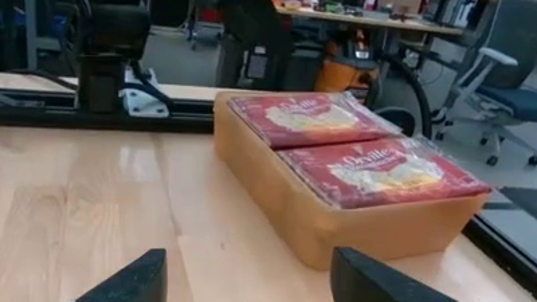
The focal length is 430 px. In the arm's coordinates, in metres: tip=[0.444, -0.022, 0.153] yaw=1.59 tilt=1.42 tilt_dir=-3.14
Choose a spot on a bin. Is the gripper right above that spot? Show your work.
Bin: pixel (364, 220)
Spot straight below the gripper: below the picture
Offset right in the picture ~ 0.126 m
Offset up in the picture ~ 0.197 m
Picture right, in the arm's axes = (cos(yaw), sin(yaw)) = (cos(1.59), sin(1.59)) = (-0.019, 1.000)
Picture up, in the arm's axes = (-sin(yaw), cos(yaw)) = (-1.000, -0.019)
Move = offset right * picture right + offset up * picture up = 0.126 * (-0.019, 1.000) + 0.197 * (-1.000, -0.019) = (-0.199, 0.122) m
Target = tip + move = (0.444, -0.022) + (-0.199, 0.122) = (0.245, 0.100) m
Distance to move = sqrt((-0.199)**2 + 0.122**2) = 0.233 m
Lined up (within 0.02 m)? 0.233 >= 0.02, so no
